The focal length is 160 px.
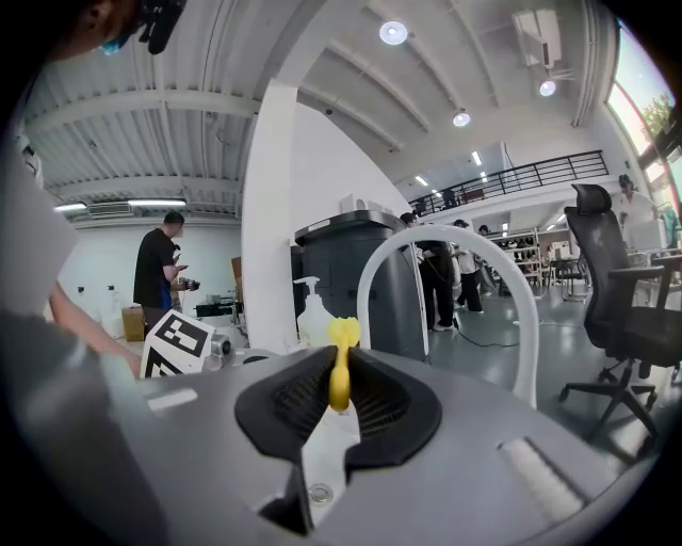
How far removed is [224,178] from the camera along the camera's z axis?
2170 mm

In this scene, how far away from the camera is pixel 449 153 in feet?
13.196

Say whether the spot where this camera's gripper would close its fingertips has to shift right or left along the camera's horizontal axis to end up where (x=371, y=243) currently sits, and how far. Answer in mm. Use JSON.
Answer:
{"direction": "right", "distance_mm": 109}

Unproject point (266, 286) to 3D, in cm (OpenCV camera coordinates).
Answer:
(-37.7, 9.3, 72.6)

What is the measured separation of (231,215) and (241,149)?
1974 mm

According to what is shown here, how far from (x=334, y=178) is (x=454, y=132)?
485.8 cm

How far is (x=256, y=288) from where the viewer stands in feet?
2.274

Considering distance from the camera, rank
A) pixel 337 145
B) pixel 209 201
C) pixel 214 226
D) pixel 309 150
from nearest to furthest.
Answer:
pixel 309 150, pixel 337 145, pixel 209 201, pixel 214 226

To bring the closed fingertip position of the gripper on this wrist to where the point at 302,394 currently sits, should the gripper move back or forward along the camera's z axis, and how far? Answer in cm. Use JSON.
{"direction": "back", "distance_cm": 3.6}

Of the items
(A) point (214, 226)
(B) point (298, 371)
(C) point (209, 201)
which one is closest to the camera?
(B) point (298, 371)

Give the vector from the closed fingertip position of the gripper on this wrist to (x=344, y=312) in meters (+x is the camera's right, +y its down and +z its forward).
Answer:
(0.006, 0.137, 0.540)

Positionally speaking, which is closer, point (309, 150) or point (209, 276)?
point (309, 150)

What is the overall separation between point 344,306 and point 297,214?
4.773 ft

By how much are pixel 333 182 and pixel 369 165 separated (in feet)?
3.778

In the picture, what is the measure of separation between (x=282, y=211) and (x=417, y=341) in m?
0.950

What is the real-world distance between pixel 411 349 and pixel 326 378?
673 mm

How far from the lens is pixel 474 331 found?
5.086 ft

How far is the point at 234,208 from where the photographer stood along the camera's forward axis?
2.996 metres

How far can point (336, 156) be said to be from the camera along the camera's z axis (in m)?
2.250

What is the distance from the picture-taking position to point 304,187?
1830mm

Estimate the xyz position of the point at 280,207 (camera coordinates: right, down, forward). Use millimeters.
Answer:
(-345, -321, 798)

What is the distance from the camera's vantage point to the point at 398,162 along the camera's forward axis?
5253mm

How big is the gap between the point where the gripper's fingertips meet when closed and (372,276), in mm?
120

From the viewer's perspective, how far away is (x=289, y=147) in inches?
33.17

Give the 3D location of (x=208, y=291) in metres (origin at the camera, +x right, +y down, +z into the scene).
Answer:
(-2.809, 0.506, 2.691)

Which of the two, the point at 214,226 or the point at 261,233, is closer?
the point at 261,233

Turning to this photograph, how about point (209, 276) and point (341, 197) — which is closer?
point (341, 197)
